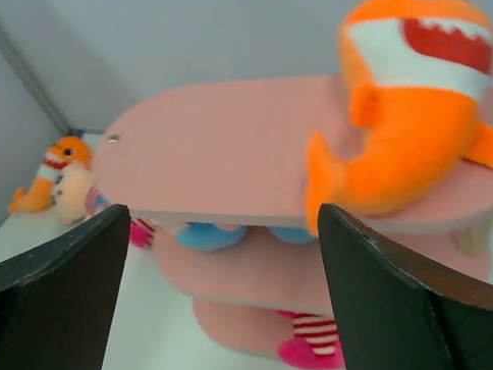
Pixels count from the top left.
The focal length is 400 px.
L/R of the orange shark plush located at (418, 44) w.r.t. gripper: Right.
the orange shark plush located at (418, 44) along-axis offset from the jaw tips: 0.152 meters.
